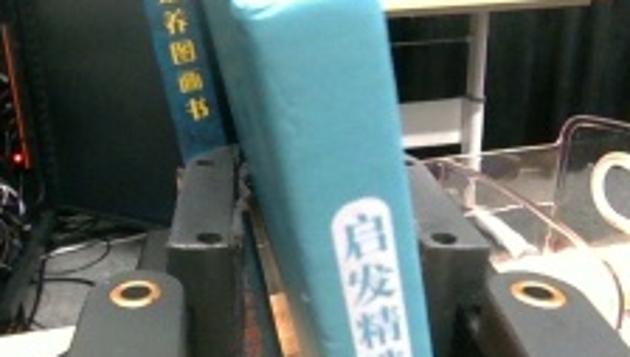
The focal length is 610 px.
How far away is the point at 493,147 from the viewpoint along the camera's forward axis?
235.7 cm

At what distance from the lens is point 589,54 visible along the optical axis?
2.34 m

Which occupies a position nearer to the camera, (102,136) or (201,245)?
(201,245)

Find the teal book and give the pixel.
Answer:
[333, 175]

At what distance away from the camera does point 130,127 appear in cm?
169.9

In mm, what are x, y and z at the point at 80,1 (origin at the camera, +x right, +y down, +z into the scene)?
(-646, -488, 1604)

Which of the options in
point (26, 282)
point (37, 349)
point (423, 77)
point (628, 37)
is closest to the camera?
point (37, 349)

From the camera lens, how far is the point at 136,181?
5.805 feet

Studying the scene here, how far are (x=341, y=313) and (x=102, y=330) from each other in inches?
1.01

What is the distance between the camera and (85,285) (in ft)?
5.51

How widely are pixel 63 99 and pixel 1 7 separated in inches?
12.33

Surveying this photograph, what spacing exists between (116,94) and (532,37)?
1.46 m

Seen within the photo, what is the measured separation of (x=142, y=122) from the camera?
1.68 metres

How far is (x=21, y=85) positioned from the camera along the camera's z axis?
172.3 cm

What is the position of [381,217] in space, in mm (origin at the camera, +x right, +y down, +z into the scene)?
(6, 4, 61)

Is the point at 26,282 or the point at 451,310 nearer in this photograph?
the point at 451,310

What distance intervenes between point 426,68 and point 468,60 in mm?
130

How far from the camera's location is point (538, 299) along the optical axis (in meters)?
0.08
